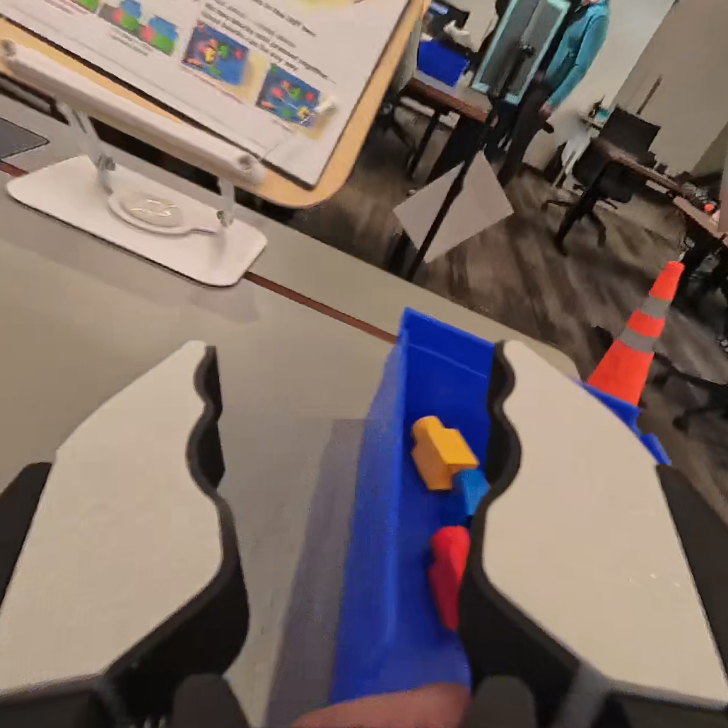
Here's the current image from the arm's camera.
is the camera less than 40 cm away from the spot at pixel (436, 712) Yes
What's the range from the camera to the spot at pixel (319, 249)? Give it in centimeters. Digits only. 72.3
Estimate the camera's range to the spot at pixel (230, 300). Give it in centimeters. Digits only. 54.2
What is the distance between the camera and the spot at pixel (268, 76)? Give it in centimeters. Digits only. 47.2
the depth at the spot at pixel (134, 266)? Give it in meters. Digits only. 0.522
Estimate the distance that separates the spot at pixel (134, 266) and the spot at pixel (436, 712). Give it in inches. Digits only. 18.7
